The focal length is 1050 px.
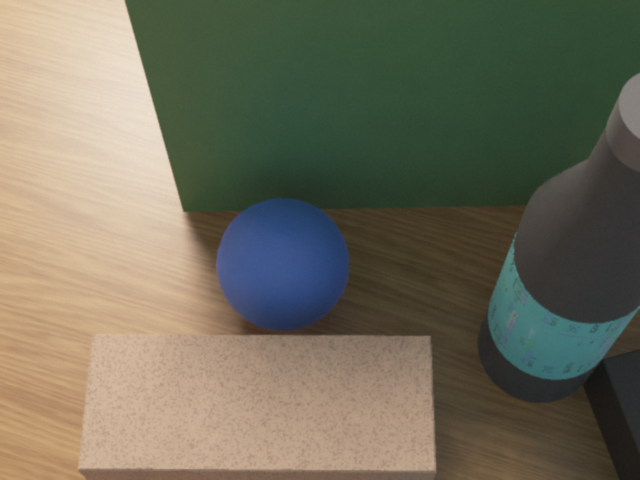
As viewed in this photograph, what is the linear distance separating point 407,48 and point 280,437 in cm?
17.6

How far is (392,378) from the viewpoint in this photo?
1.538ft

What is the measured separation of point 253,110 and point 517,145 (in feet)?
0.44

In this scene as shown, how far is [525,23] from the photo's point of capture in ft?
1.41

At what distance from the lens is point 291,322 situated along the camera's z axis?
51.0 cm

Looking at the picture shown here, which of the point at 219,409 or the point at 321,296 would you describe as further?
the point at 321,296

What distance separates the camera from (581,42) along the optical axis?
44.1cm

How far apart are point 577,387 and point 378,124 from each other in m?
0.17

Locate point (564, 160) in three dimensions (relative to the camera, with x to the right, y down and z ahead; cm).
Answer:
(12.4, -4.0, 53.3)

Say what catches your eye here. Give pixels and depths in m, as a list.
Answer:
- ball [282, 264]: 0.494 m

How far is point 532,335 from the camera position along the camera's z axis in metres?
0.46

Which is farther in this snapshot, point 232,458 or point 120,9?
point 120,9

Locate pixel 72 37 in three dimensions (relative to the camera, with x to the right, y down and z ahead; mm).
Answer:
(-148, -121, 628)

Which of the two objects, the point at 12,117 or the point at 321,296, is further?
the point at 12,117

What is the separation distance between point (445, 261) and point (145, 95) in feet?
0.66

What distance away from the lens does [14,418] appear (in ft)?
1.74

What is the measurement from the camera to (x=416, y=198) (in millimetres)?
568

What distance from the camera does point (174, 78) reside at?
460 millimetres
